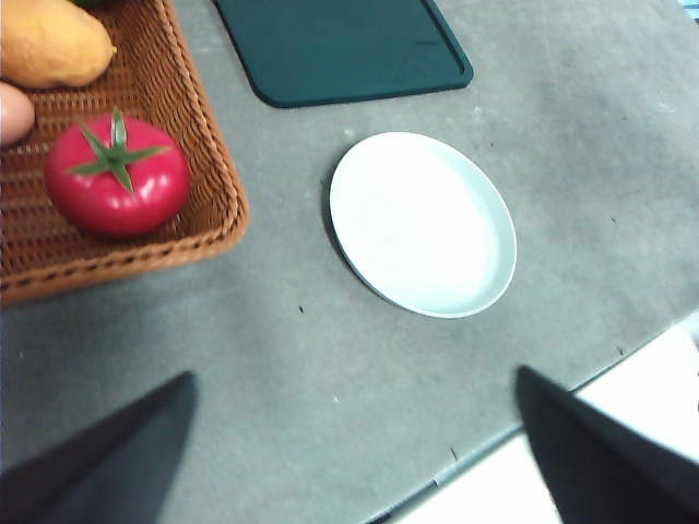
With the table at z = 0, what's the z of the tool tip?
238 millimetres

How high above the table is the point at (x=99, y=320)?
0 millimetres

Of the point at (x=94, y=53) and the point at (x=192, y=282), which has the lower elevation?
the point at (x=192, y=282)

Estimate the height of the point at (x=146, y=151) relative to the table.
82 millimetres

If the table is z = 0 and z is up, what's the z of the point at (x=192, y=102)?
63 millimetres

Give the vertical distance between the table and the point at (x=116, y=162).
80 millimetres

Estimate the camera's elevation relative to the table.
353 millimetres

